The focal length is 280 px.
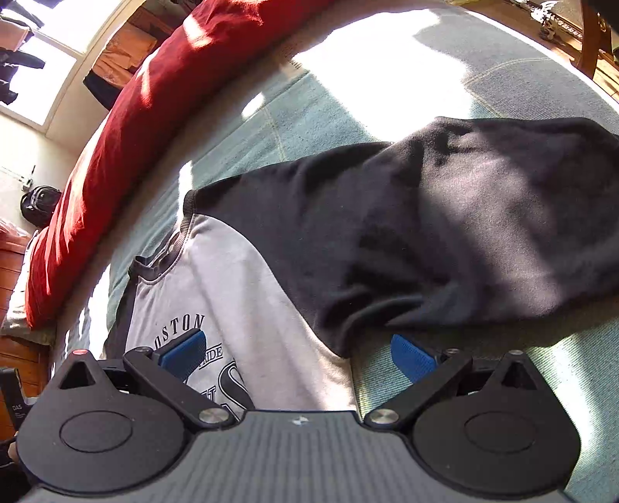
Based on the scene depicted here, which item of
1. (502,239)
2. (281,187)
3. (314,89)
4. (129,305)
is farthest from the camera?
(129,305)

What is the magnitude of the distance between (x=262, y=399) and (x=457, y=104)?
0.297 meters

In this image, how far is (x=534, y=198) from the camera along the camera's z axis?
138 mm

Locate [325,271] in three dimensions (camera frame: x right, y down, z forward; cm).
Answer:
(1.9, 0.4, 21.1)

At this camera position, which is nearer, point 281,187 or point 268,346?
point 268,346

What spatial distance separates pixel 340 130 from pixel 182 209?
0.724ft

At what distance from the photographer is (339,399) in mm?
180

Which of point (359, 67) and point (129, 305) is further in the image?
point (129, 305)

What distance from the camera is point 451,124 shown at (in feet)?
0.585

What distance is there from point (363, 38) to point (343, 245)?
30.5cm

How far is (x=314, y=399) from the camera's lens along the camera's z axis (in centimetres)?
18.8

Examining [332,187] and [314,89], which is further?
[314,89]

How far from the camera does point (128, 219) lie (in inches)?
21.84

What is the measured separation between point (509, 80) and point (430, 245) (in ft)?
0.614

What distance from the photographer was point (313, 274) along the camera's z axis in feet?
0.712

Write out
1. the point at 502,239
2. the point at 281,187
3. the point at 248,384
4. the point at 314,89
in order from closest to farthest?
the point at 502,239, the point at 248,384, the point at 281,187, the point at 314,89

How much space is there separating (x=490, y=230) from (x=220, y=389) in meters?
0.245

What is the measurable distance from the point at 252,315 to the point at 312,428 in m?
0.188

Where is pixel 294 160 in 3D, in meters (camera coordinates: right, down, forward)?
(-0.005, -0.104, 0.271)

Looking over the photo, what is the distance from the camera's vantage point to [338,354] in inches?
7.27

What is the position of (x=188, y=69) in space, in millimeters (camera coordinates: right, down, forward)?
(-202, -357, 403)

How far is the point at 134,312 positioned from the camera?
395mm

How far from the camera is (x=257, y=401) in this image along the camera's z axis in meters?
0.212
